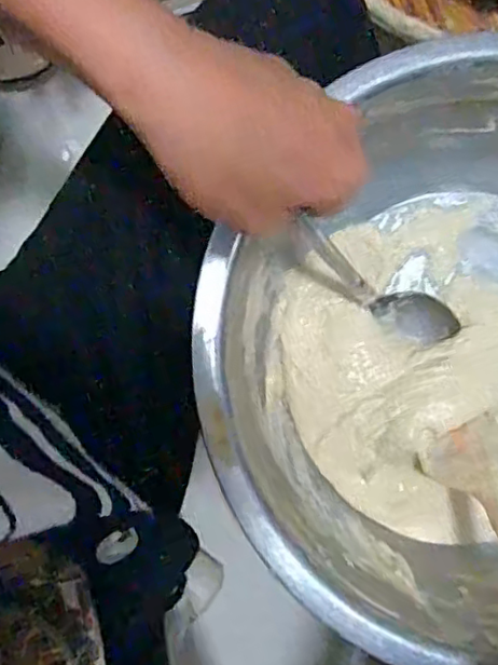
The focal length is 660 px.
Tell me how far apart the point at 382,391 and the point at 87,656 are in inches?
8.57

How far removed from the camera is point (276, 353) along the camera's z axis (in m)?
0.449

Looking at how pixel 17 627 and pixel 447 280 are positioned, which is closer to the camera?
pixel 17 627

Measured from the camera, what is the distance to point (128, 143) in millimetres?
399

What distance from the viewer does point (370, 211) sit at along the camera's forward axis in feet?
1.516

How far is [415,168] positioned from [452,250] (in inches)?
2.51

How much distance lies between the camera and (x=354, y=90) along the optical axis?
0.367m

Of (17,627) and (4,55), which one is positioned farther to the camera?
(4,55)

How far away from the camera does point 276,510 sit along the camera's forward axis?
0.368 meters

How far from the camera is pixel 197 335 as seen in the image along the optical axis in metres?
0.362

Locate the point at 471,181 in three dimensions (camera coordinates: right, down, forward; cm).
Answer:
(15.9, -11.0, 45.9)

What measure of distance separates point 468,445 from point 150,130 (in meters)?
0.284

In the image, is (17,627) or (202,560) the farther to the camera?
(202,560)

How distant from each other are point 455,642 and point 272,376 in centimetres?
17.9

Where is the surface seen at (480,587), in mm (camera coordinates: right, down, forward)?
(139, 148, 415)

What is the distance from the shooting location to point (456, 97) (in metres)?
0.392

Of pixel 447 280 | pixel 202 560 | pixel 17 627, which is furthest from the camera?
pixel 202 560

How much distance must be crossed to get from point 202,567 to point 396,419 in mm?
395

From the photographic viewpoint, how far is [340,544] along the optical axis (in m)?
0.403

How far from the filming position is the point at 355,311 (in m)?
0.431

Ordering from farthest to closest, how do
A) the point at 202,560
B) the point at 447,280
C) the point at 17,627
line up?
1. the point at 202,560
2. the point at 447,280
3. the point at 17,627

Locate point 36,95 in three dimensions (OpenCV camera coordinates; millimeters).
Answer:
(-260, -295, 785)

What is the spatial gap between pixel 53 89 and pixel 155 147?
648 mm
